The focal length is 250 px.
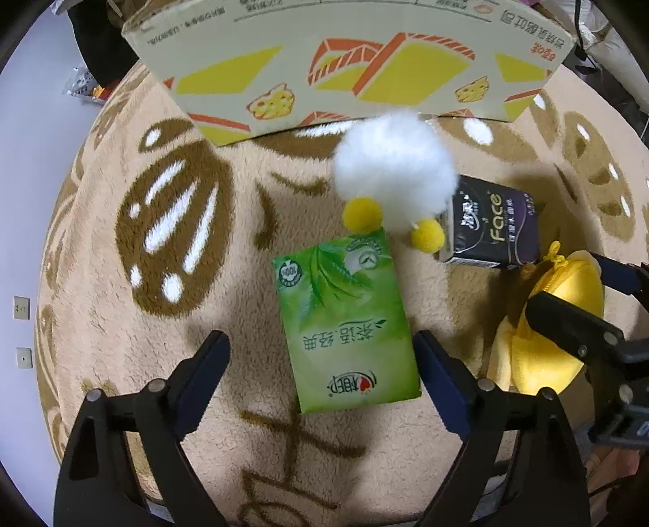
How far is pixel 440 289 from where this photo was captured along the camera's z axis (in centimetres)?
12.5

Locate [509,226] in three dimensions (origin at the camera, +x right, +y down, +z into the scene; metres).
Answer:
(0.100, -0.020, 0.103)

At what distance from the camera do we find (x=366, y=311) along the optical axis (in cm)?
9.3

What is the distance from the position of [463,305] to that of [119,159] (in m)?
0.291

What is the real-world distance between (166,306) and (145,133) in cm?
15.2

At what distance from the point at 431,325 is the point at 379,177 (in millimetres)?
82

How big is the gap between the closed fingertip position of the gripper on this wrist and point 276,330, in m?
0.023

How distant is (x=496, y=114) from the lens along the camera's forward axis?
0.128 m

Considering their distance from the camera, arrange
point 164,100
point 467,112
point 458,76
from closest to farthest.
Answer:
point 458,76
point 467,112
point 164,100

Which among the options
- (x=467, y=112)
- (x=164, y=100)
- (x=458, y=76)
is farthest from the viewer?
(x=164, y=100)

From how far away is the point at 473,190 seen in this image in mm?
108

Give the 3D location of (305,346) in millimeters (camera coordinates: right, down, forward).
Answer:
(-6, 33, 98)

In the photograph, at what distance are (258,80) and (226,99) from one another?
0.021 meters

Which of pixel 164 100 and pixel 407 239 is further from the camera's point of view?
pixel 164 100

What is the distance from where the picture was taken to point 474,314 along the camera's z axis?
0.397 ft

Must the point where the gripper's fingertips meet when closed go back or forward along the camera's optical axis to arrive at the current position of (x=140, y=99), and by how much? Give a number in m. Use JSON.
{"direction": "forward", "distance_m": 0.035}

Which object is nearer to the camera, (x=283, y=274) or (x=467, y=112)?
(x=283, y=274)

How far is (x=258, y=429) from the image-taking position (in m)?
0.120

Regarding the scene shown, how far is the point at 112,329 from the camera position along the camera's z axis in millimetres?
138

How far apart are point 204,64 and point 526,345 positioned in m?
0.201

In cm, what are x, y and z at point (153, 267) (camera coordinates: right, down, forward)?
(-11.2, 0.2, 14.0)

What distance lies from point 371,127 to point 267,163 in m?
0.077

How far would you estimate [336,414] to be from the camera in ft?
0.389

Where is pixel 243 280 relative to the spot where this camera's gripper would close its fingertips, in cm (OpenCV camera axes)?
(-4.3, -2.6, 0.5)

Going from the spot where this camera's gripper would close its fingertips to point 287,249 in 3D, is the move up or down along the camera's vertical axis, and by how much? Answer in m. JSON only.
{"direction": "up", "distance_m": 0.043}

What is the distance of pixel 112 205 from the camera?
15.1 centimetres
